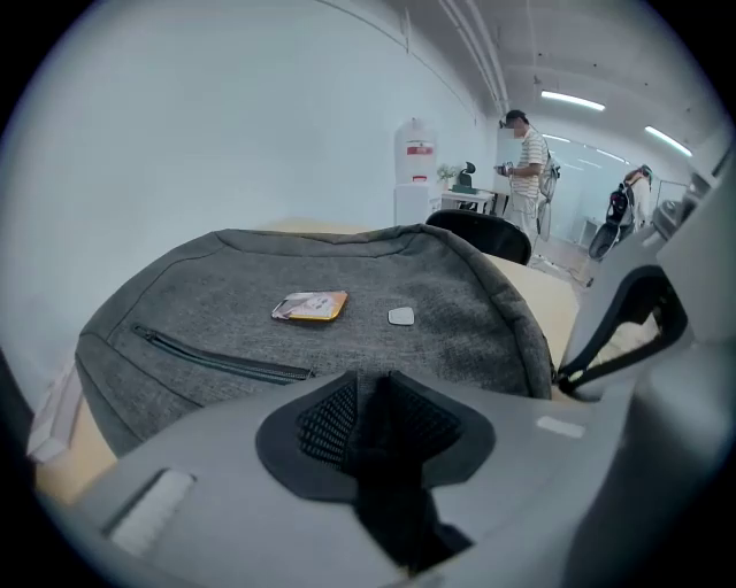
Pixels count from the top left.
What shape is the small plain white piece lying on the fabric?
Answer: It is roughly square with rounded corners.
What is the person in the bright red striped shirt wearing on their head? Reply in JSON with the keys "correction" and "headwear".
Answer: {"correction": "The striped shirt is pale, not bright red.", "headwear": "dark cap"}
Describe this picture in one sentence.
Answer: A dark grey backpack with two small flat items on it lies on a table in front of a gripper, while two people stand farther back in a white-walled room.
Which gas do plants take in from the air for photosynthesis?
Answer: Carbon dioxide
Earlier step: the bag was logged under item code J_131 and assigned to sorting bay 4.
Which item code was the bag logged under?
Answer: The bag was logged under item code J_131.
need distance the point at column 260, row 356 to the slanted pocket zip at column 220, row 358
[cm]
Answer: The direct distance between the point at column 260, row 356 and the slanted pocket zip at column 220, row 358 works out to 3.6 cm.
